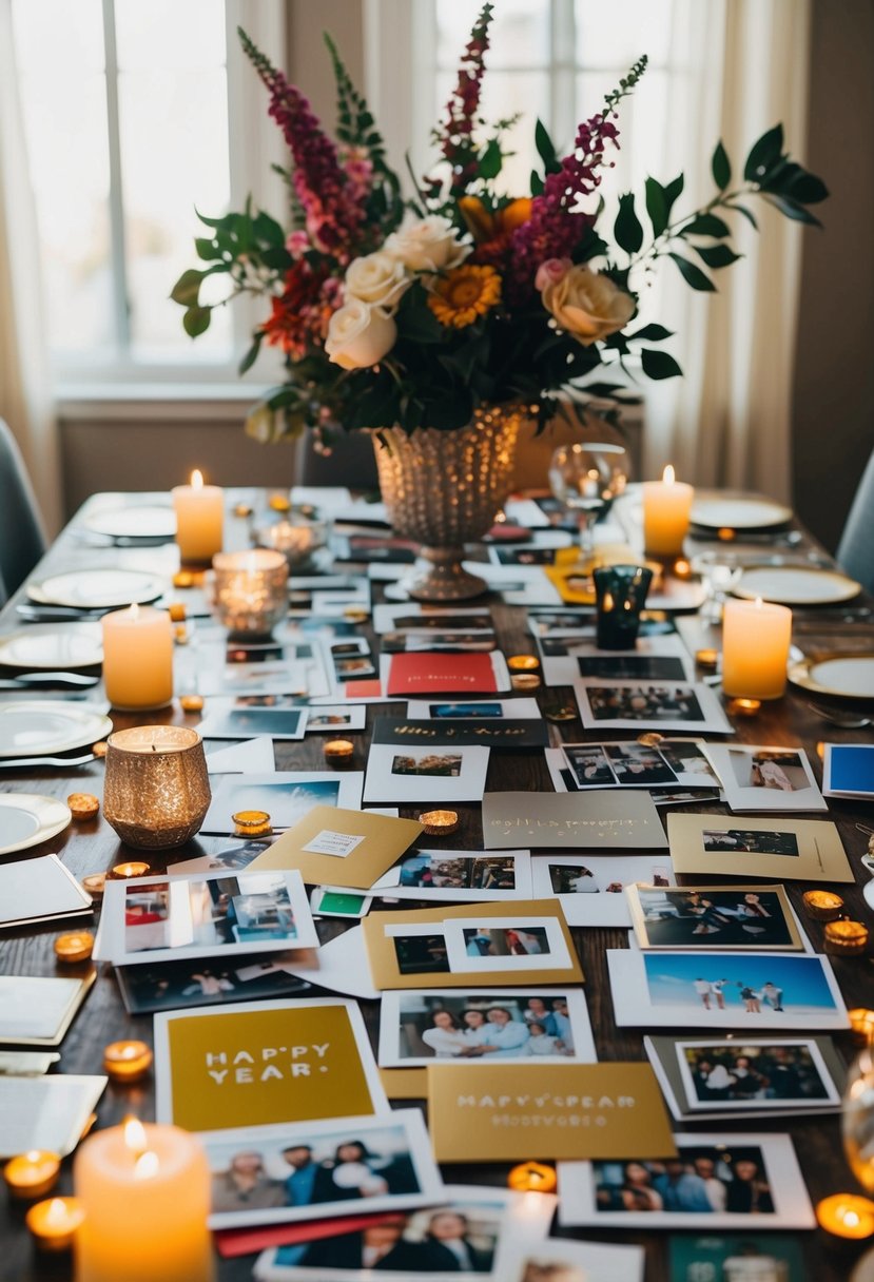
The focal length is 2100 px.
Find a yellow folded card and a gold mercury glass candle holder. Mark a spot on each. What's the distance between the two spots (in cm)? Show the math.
Yellow folded card: pixel (547, 1111), depth ≈ 148.7 cm
Gold mercury glass candle holder: pixel (155, 787), depth ≈ 181.8 cm
Offset in the image plane ≈ 38.2 cm
Depth offset = 181.8 − 148.7 = 33.1 cm
Distance = √(offset in the image plane² + depth offset²) = √(38.2² + 33.1²) = 50.5 cm
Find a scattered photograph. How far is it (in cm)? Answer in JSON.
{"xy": [693, 1186], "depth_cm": 141.8}
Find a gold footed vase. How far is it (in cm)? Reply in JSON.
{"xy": [447, 493], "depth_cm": 256.4}
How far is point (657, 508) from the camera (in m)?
2.881
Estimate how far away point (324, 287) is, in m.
2.374
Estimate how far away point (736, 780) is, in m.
2.011
